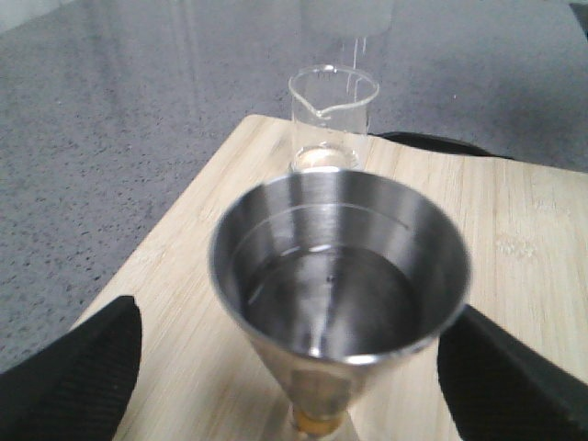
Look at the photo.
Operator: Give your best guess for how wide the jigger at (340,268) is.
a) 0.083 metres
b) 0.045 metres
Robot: b
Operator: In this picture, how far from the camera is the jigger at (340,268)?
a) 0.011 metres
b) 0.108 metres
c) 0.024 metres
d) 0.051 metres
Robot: b
